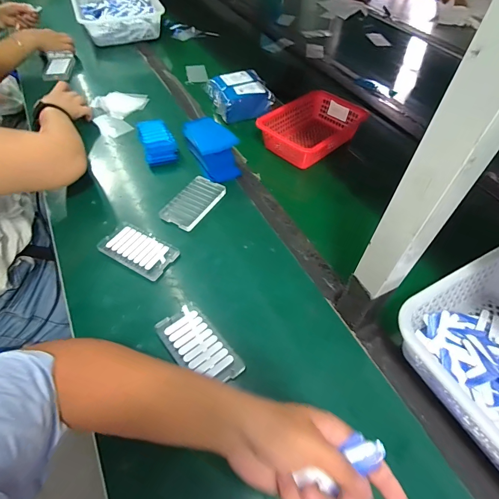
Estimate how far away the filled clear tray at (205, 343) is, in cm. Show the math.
Edge pixels: (171, 316), (226, 382)
True size ≈ 11.5 cm
Size in pixels = √((226 - 171)² + (382 - 316)²) = 86 px
Focal length ≈ 330 px
Depth = focal length × true size / size in pixels = 330 × 11.5 / 86 = 44.1 cm
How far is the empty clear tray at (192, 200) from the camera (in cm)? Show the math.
Edge pixels: (159, 216), (225, 188)
True size ≈ 13.4 cm
Size in pixels = √((225 - 159)² + (216 - 188)²) = 72 px
Depth = focal length × true size / size in pixels = 330 × 13.4 / 72 = 61.4 cm
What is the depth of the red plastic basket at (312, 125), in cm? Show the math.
Edge pixels: (268, 149), (355, 104)
True size ≈ 22.2 cm
Size in pixels = √((355 - 268)² + (149 - 104)²) = 98 px
Depth = focal length × true size / size in pixels = 330 × 22.2 / 98 = 74.8 cm
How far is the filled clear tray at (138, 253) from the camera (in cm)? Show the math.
Edge pixels: (105, 237), (165, 271)
True size ≈ 11.4 cm
Size in pixels = √((165 - 105)² + (271 - 237)²) = 69 px
Depth = focal length × true size / size in pixels = 330 × 11.4 / 69 = 54.5 cm
